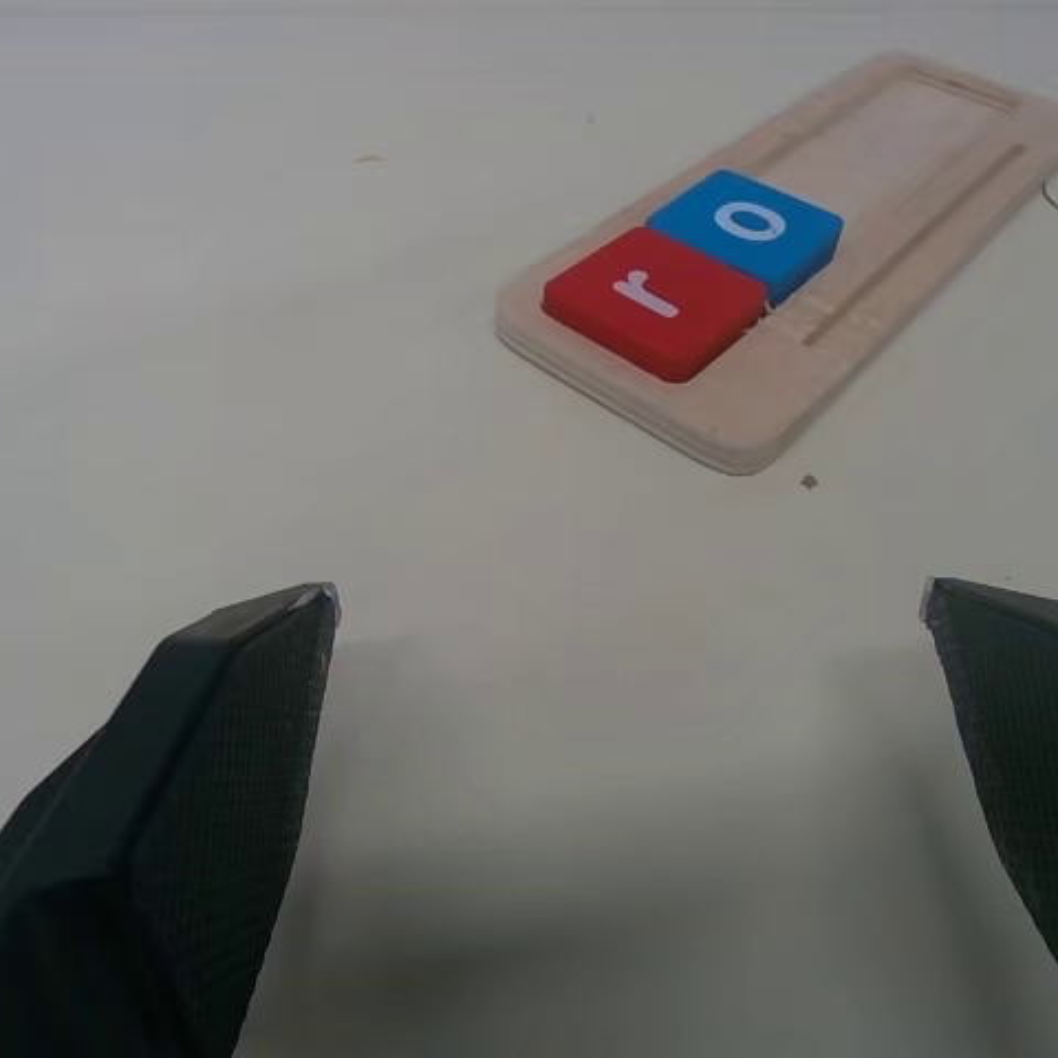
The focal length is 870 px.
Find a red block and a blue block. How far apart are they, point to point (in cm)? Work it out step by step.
Red block: at (660, 303), depth ≈ 14.8 cm
Blue block: at (768, 232), depth ≈ 16.5 cm
Offset across the image ≈ 2.9 cm
Depth offset = 16.5 - 14.8 = 1.7 cm
Total distance = √(offset across the image² + depth offset²) = √(2.9² + 1.7²) = 3.4 cm
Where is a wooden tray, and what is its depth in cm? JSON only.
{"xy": [924, 153], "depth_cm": 20.5}
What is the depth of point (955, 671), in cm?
9.5
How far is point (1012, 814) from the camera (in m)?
0.084
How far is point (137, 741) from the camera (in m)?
0.066
